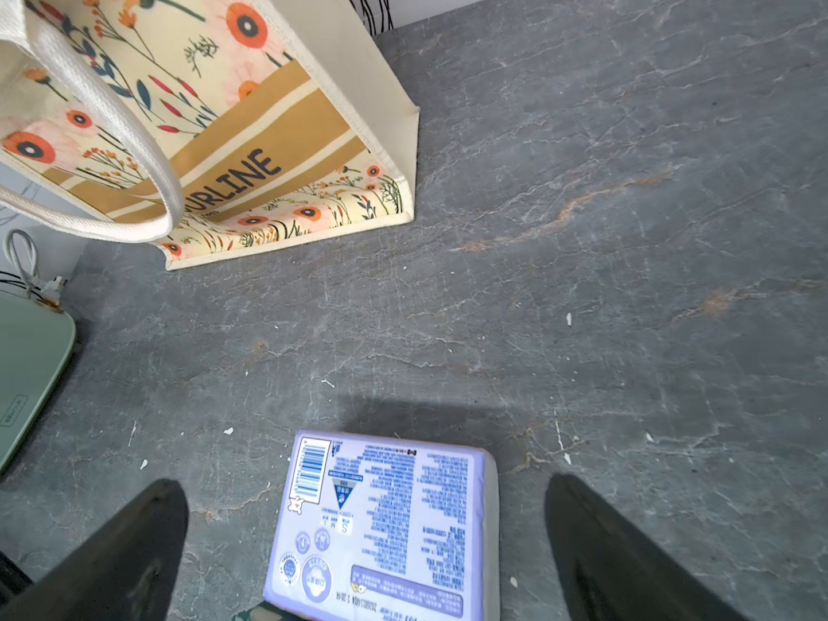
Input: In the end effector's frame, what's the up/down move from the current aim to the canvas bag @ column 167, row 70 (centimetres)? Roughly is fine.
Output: up by 9
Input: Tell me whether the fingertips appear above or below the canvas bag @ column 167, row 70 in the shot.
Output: below
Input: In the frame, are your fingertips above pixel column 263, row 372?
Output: no
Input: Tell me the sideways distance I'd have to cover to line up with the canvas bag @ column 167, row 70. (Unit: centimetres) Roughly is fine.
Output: left by 13
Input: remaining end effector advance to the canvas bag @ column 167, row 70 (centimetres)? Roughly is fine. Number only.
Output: 21
